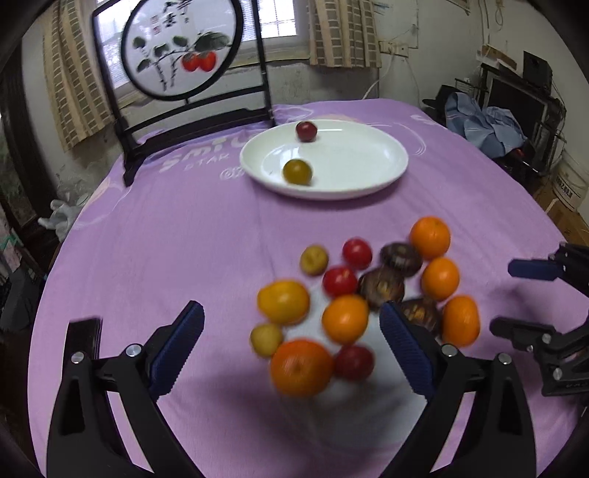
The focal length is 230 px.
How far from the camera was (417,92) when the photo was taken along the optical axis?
0.966 metres

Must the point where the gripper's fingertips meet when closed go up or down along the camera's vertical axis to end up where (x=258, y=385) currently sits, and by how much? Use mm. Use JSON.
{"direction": "down", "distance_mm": 74}

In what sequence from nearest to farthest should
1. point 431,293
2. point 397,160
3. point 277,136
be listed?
point 431,293 < point 397,160 < point 277,136

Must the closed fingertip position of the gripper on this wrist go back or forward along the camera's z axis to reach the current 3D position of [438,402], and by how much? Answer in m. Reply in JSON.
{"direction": "back", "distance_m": 0.089}

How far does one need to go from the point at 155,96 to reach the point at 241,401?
22.09 inches

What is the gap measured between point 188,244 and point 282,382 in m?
0.190

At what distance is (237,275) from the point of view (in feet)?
0.706

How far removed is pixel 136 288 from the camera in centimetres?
21.0

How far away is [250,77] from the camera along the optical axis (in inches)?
32.93

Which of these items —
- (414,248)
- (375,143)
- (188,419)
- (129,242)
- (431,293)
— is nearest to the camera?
(188,419)

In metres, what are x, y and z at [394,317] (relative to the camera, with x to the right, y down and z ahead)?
(0.049, 0.036, 0.095)

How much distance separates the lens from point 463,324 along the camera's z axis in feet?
0.408

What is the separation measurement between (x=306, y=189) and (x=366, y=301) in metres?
0.133

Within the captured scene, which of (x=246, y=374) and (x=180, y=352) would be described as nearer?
(x=180, y=352)

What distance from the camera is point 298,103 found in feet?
3.237

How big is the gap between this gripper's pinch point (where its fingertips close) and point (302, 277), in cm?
7.9

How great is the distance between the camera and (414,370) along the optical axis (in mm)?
69

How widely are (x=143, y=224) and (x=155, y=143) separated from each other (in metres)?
0.261

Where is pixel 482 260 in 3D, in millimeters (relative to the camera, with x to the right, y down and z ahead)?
(221, 21, 193)

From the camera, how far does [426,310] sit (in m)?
0.150

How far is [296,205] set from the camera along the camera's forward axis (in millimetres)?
277

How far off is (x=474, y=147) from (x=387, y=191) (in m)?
0.357

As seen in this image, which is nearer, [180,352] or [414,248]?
[180,352]

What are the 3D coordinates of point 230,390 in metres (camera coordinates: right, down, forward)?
(-0.047, 0.114, 0.143)

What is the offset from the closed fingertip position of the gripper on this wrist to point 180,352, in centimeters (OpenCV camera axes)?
(-4.7, 1.2, -5.0)

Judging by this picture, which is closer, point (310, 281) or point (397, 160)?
point (310, 281)

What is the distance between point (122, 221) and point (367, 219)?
14.39 inches
